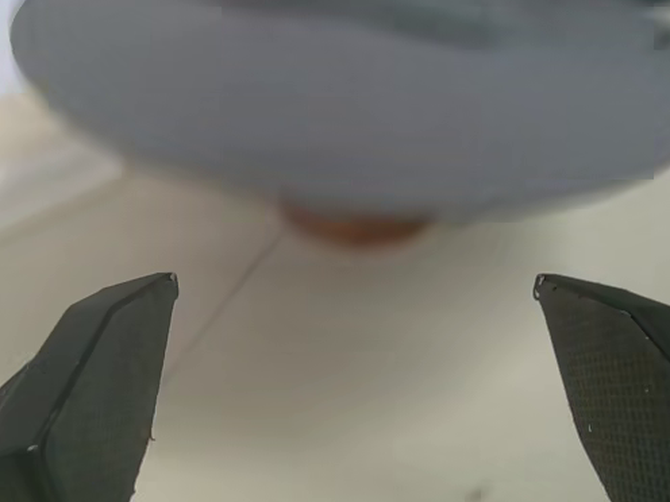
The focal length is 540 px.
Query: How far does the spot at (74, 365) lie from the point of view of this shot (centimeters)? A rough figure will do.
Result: Roughly 6 centimeters from the viewpoint.
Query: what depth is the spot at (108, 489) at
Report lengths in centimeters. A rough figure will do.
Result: 7 centimeters, roughly.
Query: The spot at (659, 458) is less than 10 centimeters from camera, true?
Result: Yep
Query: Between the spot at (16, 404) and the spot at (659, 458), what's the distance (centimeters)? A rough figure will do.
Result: Approximately 8 centimeters.
